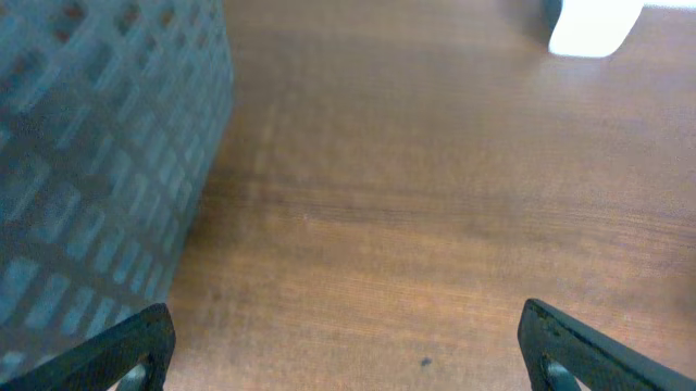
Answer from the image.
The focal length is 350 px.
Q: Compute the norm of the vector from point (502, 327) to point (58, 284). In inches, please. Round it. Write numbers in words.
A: twelve inches
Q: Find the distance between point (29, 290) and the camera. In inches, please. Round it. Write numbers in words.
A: six inches
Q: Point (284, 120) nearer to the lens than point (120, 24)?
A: no
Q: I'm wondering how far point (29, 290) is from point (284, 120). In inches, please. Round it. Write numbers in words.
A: eleven inches
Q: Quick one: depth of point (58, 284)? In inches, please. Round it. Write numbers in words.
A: six inches
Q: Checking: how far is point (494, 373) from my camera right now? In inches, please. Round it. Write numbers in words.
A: eleven inches
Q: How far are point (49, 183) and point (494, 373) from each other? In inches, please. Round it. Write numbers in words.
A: twelve inches
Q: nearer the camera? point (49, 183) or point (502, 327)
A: point (49, 183)
